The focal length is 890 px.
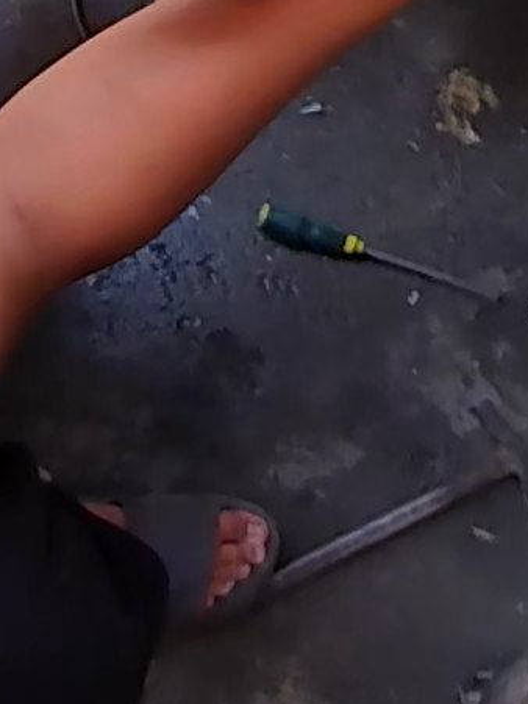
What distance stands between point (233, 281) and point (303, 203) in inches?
4.12

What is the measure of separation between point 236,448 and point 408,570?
0.633 ft

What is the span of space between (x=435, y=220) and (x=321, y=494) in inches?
11.32

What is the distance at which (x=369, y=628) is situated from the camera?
2.676 feet

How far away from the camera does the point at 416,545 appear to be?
0.857 meters

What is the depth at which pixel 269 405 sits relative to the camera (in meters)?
0.863

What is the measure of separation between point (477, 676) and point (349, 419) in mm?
247

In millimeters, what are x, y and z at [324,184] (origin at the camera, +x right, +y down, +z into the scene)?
(60, -167, 883)

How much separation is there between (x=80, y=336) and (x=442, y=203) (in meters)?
0.380

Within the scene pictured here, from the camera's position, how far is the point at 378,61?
91.5 cm

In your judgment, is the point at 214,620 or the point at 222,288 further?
the point at 222,288

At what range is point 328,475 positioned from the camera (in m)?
0.849

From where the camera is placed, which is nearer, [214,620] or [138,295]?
[214,620]

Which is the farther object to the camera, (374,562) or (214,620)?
(374,562)

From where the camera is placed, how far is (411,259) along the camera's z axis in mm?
877

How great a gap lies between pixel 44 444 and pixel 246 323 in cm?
22.5

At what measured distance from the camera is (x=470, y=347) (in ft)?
2.887

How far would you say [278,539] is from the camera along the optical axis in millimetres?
805

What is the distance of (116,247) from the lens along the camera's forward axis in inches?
17.79

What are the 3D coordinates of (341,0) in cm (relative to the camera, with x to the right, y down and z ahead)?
(3.7, -16.7, 41.8)

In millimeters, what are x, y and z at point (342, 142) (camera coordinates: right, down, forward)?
(79, -211, 894)
